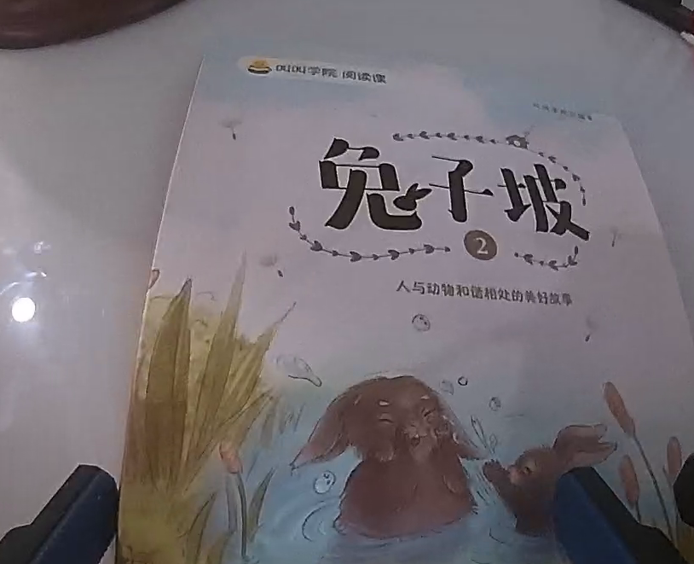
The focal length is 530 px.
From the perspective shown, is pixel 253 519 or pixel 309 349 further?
pixel 309 349

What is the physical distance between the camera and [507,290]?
0.457ft

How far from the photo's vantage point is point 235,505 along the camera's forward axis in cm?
9.9

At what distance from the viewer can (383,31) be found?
203 mm

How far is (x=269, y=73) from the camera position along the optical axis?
174 millimetres

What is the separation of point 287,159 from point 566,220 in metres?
0.089

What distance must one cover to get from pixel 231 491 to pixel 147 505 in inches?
0.72

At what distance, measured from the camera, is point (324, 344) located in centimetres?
12.1

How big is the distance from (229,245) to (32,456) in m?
0.073

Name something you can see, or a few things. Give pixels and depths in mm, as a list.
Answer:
- white counter (25, 229): 132 mm

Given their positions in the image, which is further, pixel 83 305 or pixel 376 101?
pixel 376 101

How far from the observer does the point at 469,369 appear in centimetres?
12.4

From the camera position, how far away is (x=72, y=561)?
81 millimetres

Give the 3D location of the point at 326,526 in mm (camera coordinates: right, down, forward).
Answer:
(-4, 50, 99)

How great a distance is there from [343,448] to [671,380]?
103mm

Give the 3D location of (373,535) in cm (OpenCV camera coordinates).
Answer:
(0.6, 5.2, 10.0)

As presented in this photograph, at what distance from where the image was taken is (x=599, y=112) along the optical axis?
0.669ft

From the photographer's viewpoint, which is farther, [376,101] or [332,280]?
[376,101]
